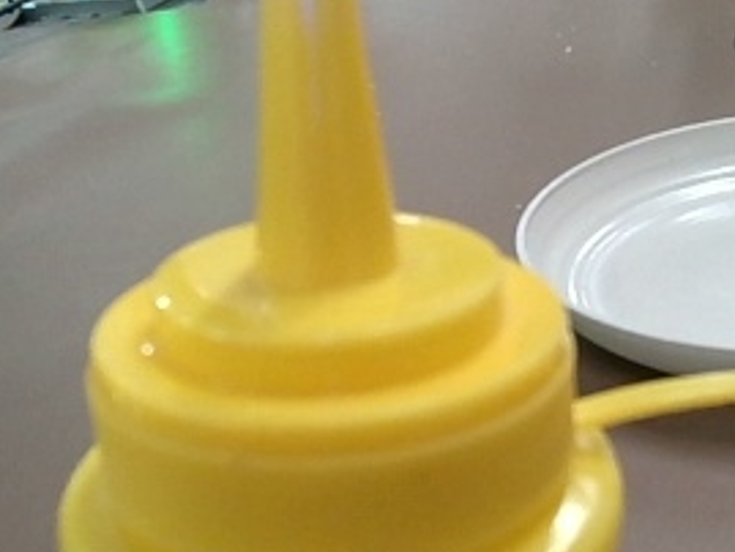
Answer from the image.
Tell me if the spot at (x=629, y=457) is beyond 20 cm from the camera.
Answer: yes
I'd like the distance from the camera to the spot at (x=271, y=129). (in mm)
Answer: 81 mm
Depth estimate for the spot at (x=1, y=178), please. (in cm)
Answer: 64.7 cm
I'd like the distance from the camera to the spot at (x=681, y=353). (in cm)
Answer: 30.5 cm
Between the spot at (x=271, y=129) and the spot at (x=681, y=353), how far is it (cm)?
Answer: 24.8 cm
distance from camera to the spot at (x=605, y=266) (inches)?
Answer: 15.8 in
